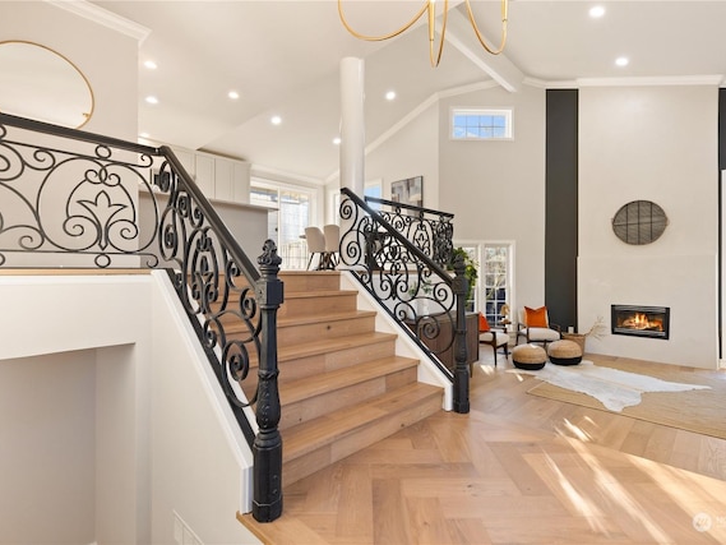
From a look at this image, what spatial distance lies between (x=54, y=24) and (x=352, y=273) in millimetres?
3149

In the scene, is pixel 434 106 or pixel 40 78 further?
pixel 434 106

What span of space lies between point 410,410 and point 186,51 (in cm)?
411

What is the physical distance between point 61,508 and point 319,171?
26.2ft

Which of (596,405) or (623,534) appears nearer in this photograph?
(623,534)

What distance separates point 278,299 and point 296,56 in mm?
3499

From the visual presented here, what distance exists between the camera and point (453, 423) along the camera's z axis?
8.44 ft

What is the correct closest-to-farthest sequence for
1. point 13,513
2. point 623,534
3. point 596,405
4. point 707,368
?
point 623,534
point 13,513
point 596,405
point 707,368

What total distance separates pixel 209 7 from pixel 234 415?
11.3ft

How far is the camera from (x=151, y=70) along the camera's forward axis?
4310mm

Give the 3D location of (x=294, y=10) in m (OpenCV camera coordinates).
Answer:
(-0.61, -2.35, 3.41)

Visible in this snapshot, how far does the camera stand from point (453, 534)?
1.53 metres

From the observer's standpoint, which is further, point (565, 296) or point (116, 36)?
point (565, 296)

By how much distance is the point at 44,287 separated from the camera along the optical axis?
198 centimetres

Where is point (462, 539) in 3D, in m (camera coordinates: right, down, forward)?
(0.40, 1.07, 1.50)

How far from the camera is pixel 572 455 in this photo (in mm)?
2115

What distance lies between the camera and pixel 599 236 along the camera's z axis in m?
6.81

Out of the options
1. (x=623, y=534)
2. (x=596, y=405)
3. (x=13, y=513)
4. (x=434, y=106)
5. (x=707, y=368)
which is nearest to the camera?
(x=623, y=534)

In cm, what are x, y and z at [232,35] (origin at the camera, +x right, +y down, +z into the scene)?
(-126, -231, 372)

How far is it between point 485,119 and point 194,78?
17.8ft

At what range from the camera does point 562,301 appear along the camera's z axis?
7.16 meters

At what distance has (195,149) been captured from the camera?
7.39 m

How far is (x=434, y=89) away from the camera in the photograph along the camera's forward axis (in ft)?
24.5
